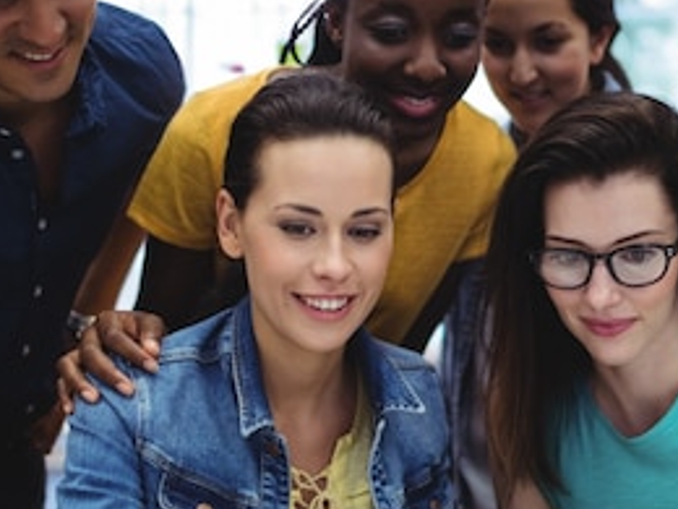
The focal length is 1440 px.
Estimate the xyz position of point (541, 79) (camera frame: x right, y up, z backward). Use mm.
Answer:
(352, 304, -2508)

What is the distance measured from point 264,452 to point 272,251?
23 centimetres

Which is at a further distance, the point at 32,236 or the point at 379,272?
the point at 32,236

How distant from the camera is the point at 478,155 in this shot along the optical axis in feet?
7.28

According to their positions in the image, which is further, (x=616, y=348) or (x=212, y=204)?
(x=212, y=204)

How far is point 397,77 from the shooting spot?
6.68 feet

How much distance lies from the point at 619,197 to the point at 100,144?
804 millimetres

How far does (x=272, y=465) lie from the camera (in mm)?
1628

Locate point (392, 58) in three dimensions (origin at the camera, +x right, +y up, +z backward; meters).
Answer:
(0.08, 0.27, -2.04)

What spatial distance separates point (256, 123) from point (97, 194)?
51cm

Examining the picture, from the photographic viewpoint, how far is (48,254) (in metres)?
2.13

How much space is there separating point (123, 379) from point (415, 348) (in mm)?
745

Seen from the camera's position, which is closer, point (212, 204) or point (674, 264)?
point (674, 264)

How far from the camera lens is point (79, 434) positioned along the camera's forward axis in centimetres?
156

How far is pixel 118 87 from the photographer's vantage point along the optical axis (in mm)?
2210

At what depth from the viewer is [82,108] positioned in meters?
2.12

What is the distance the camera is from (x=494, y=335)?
73.6 inches

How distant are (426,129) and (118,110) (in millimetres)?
463

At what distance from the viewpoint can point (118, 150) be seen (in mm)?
2177

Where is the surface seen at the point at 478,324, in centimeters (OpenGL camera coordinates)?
(20, -10, -206)

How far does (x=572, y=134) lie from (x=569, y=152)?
0.07ft
